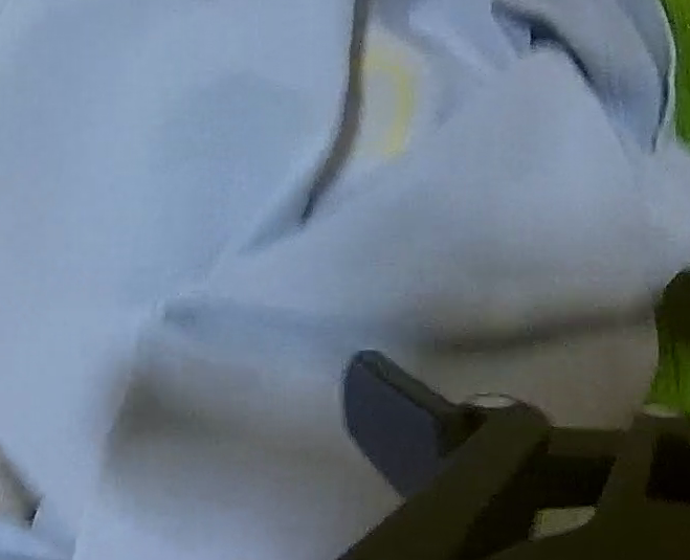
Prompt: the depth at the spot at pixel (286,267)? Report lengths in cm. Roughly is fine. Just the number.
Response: 23

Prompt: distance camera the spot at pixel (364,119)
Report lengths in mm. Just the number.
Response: 245

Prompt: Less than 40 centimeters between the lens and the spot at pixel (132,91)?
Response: Yes

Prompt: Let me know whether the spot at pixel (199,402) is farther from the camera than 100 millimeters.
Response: Yes

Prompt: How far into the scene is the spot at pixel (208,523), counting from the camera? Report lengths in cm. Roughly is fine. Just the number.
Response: 21

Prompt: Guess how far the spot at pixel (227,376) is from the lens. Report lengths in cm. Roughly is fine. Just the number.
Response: 23

